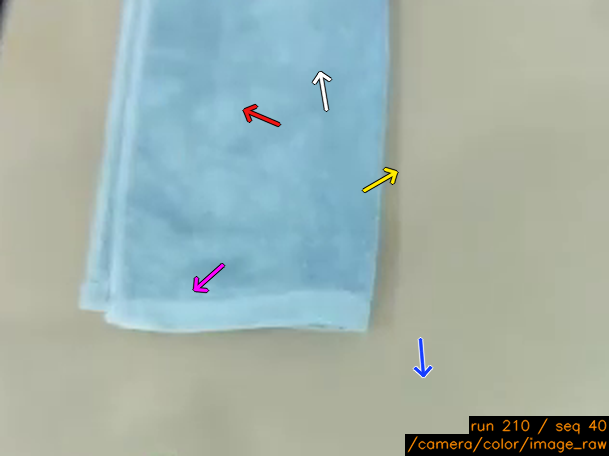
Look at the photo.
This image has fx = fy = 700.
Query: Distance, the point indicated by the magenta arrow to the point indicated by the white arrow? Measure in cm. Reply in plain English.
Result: A string stretched from the point indicated by the magenta arrow to the point indicated by the white arrow would measure 15cm.
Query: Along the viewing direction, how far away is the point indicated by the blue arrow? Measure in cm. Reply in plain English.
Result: The point indicated by the blue arrow lies at roughly 38cm from the camera.
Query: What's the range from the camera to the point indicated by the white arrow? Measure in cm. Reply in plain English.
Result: Looking through the camera, the point indicated by the white arrow is about 43cm away.
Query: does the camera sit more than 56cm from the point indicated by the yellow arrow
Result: no
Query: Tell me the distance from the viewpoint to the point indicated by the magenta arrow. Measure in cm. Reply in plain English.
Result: The distance between the lens and the point indicated by the magenta arrow is 41cm.
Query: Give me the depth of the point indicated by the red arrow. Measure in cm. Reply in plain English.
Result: From the lens, the point indicated by the red arrow is about 43cm away.
